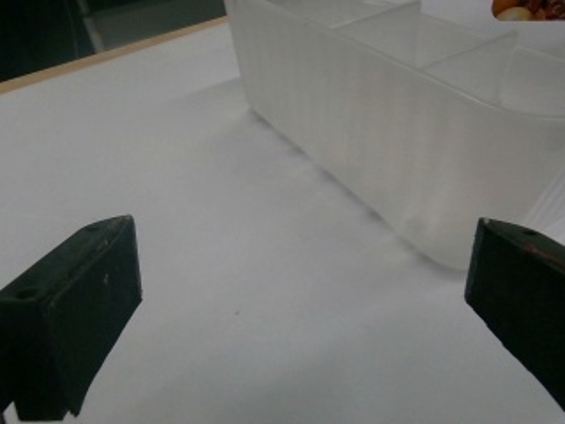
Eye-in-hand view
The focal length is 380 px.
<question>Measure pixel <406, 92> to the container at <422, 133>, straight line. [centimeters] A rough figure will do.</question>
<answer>2 cm</answer>
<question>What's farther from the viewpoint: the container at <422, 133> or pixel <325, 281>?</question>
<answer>pixel <325, 281></answer>
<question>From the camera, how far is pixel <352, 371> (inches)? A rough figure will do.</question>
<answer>6 in</answer>
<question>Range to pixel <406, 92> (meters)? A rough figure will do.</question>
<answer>0.15 m</answer>
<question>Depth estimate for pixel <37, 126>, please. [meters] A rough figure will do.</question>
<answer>0.32 m</answer>
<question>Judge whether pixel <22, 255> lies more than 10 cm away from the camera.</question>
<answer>yes</answer>
